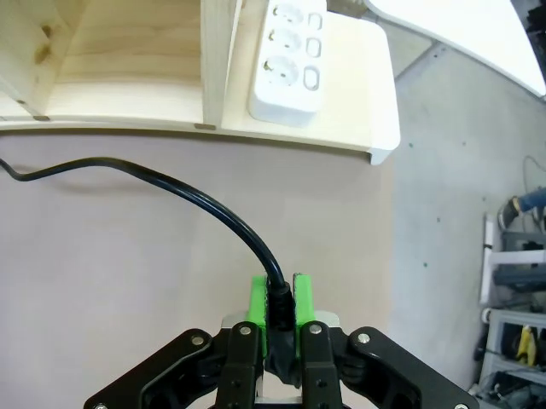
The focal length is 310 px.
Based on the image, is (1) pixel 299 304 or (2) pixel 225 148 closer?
(1) pixel 299 304

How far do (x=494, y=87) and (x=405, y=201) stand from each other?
4.400 ft

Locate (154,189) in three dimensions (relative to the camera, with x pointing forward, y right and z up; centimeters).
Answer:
(33.4, -13.4, 2.5)

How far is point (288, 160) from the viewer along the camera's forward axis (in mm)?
368

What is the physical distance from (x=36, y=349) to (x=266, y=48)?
17.98 inches

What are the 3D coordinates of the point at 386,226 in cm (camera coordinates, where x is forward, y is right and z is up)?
(38.6, 14.8, -2.0)

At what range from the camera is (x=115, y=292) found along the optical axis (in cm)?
31.3

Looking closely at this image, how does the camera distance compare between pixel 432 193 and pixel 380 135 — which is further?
pixel 432 193

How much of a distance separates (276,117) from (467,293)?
1.652m

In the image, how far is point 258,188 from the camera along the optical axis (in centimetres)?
35.8

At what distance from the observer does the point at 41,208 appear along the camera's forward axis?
30.4cm

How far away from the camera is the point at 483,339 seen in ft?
4.714

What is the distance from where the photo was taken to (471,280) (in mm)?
1458

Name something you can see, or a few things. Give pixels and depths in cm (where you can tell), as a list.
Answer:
- cable (205,201)
- strip (287,63): 29.8 cm
- shelf (128,51): 27.8 cm
- bench (128,297): 31.5 cm

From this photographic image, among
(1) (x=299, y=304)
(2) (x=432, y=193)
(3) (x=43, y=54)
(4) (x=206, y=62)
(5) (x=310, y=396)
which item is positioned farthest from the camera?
(2) (x=432, y=193)

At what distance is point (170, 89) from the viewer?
0.283 metres

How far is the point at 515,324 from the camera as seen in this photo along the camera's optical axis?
1.240m

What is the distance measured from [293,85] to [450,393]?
28.4 cm
